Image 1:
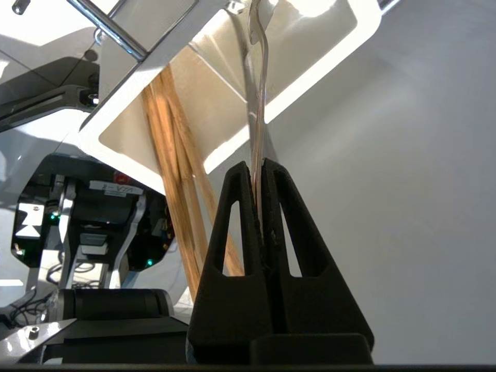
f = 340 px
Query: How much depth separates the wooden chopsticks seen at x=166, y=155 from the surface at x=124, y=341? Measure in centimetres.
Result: 19.7 centimetres.
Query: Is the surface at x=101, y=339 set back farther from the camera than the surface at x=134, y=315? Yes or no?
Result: No.
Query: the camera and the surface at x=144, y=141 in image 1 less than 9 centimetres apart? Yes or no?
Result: No.
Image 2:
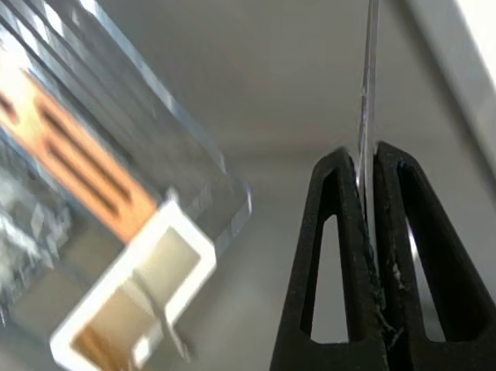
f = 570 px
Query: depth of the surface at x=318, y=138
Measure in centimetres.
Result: 64.0 centimetres.
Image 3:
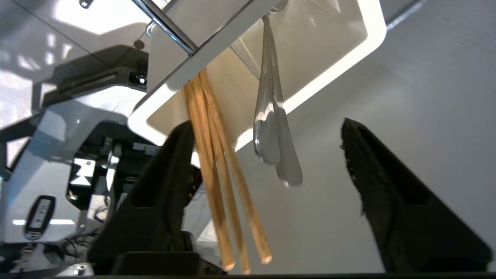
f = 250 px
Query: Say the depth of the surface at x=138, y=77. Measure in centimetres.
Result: 53.8 centimetres.
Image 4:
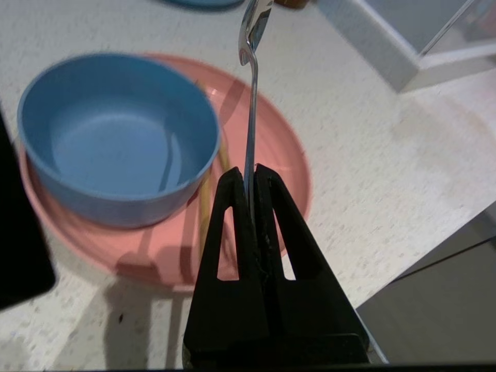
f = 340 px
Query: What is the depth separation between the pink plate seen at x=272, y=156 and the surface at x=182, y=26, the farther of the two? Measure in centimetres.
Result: 7.4 centimetres.
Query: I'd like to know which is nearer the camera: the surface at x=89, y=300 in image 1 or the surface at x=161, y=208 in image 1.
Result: The surface at x=89, y=300 in image 1.
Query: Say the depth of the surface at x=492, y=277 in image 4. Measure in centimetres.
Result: 47.6 centimetres.
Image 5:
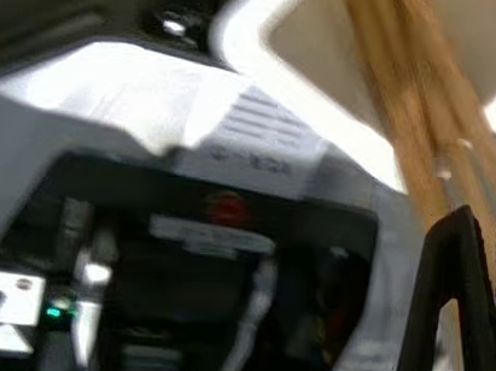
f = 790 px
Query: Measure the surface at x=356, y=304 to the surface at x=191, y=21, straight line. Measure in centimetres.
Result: 31.0 centimetres.
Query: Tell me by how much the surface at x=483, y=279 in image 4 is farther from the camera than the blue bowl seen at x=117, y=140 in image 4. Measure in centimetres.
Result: 25.7 centimetres.
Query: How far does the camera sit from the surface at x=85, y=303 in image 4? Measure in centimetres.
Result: 17.7 centimetres.
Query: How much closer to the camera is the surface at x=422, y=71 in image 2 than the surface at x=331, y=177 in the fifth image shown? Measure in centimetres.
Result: 18.5 centimetres.
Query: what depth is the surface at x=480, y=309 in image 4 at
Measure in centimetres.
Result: 50.1 centimetres.
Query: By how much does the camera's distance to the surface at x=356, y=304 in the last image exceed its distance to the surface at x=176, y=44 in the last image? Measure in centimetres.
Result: 16.9 centimetres.
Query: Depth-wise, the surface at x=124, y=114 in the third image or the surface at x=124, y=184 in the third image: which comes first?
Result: The surface at x=124, y=114 in the third image.
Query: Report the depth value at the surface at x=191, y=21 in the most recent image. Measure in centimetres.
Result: 62.8 centimetres.
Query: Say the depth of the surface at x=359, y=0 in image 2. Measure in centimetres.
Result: 46.4 centimetres.
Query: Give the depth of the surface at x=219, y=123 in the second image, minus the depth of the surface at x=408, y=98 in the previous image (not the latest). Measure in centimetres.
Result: 31.6 centimetres.
